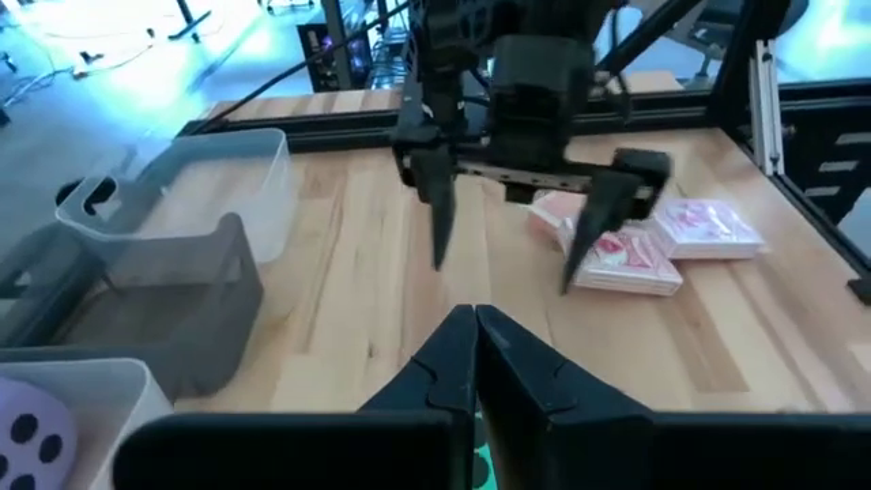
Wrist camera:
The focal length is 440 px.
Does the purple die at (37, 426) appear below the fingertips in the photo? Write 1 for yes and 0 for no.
1.

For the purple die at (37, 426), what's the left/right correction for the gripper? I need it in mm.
Something like 267 mm to the left.

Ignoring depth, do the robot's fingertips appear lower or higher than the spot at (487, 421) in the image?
The robot's fingertips are higher in the image.

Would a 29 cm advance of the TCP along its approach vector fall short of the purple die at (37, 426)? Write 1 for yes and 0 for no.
0

